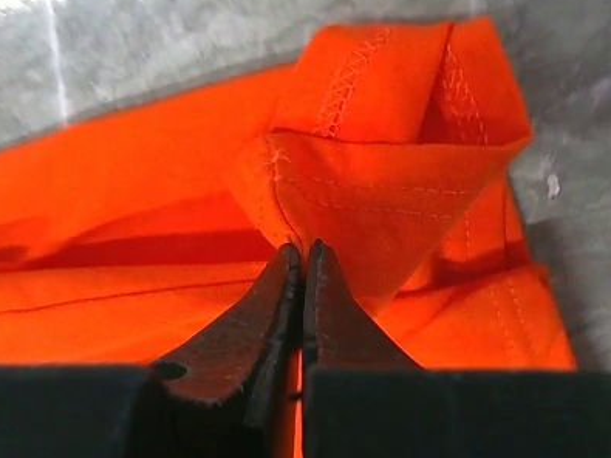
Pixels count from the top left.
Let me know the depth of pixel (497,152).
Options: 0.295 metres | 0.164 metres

0.164 metres

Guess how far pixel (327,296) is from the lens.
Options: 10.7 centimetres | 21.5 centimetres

10.7 centimetres

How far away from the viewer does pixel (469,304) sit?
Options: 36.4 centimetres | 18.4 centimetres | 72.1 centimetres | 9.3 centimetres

18.4 centimetres

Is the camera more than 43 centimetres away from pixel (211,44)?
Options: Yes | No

No

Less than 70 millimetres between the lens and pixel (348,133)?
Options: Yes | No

No

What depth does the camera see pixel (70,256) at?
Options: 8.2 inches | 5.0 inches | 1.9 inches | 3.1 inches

8.2 inches

